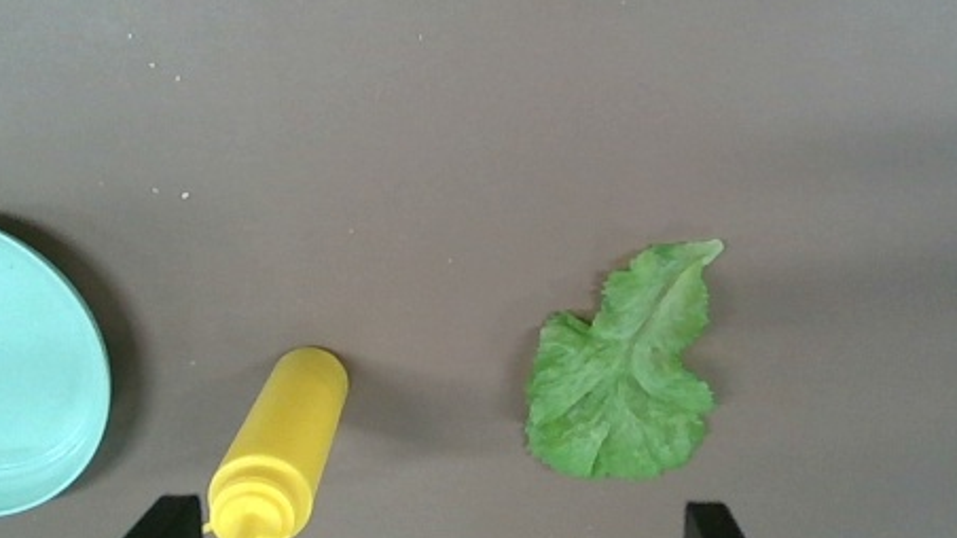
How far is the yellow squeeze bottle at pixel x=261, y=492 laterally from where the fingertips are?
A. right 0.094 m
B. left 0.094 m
B
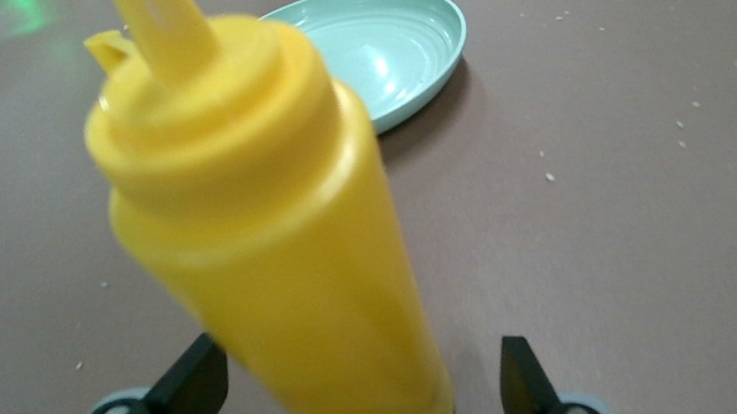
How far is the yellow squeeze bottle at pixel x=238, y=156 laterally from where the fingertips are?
left 0.011 m
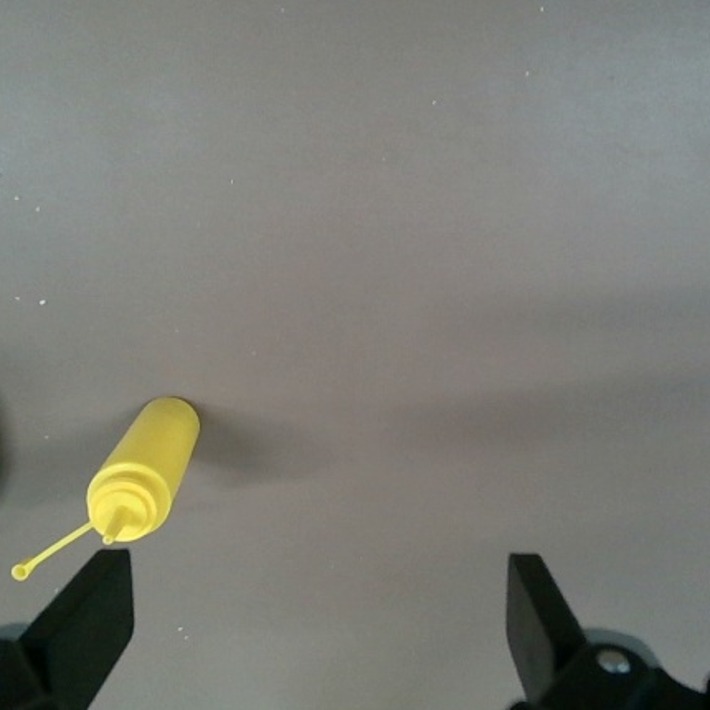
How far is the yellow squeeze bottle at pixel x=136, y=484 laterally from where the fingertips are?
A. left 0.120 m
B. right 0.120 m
A
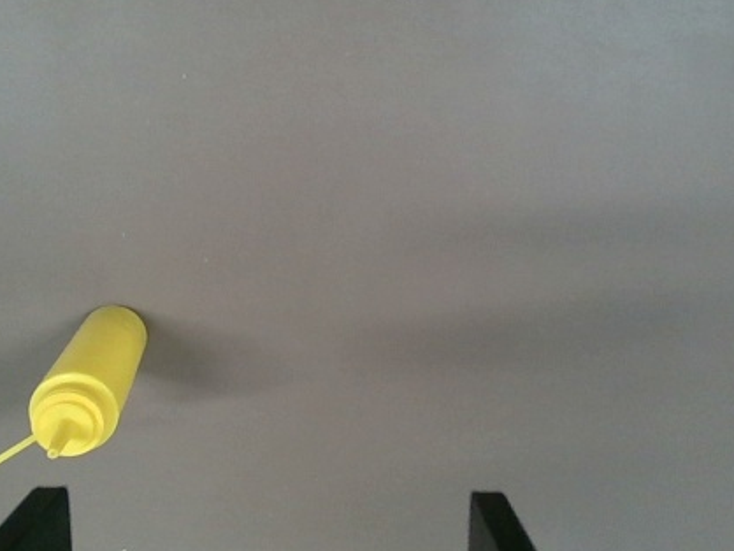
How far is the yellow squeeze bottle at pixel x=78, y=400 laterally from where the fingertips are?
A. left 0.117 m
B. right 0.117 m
A
